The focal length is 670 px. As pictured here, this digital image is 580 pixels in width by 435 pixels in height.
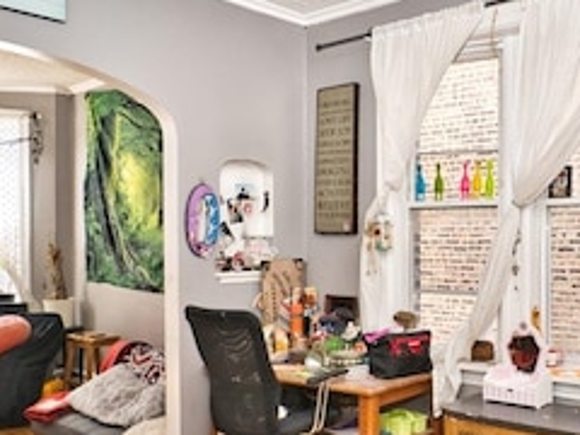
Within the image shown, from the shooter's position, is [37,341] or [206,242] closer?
[206,242]

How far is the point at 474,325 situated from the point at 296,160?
70.0 inches

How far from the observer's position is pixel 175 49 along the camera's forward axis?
413 centimetres

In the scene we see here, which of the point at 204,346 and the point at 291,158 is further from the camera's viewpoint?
the point at 291,158

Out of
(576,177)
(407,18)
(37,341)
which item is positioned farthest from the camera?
(37,341)

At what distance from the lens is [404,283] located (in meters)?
3.99

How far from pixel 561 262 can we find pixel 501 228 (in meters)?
0.36

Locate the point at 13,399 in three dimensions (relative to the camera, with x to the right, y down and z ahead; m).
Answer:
(-2.04, 1.43, 5.84)

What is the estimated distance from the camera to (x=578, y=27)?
304cm

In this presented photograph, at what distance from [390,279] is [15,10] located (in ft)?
7.54

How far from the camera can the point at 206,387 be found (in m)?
4.21

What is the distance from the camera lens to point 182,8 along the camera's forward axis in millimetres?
4167

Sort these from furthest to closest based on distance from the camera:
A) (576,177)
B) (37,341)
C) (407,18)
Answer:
1. (37,341)
2. (407,18)
3. (576,177)

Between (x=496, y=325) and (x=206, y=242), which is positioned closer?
(x=496, y=325)

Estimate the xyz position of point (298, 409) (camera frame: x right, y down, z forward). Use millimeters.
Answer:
(72, 1057, 3737)

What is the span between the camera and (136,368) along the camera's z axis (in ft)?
17.8

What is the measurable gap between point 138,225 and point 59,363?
1.57 meters

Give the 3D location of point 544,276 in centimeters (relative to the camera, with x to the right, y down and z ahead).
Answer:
(133, 31, 329)

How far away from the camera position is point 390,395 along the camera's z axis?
132 inches

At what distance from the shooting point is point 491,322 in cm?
348

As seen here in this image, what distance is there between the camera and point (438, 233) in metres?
3.89

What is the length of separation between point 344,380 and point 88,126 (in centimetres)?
440

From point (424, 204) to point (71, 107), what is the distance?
4.46 m
